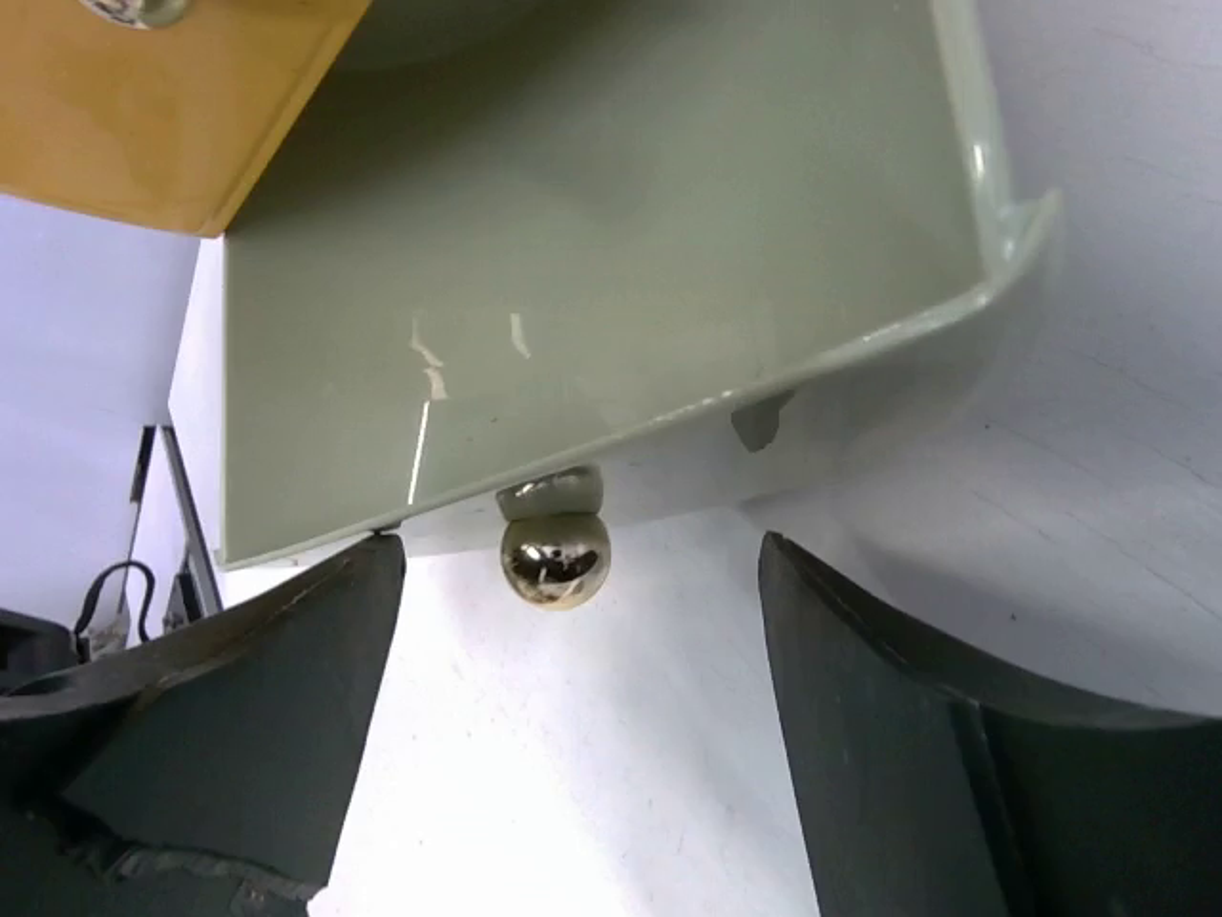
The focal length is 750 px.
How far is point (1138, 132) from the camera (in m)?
0.128
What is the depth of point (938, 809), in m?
0.070
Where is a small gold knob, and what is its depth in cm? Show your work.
Location: (554, 554)
Edges: (501, 562), (610, 562)
Apparent size = 610 - 501 = 109 px
Real size ≈ 2.2 cm
Distance from the camera = focal length · real size / apparent size = 750 · 2.2 / 109 = 15.1 cm
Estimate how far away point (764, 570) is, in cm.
14.9
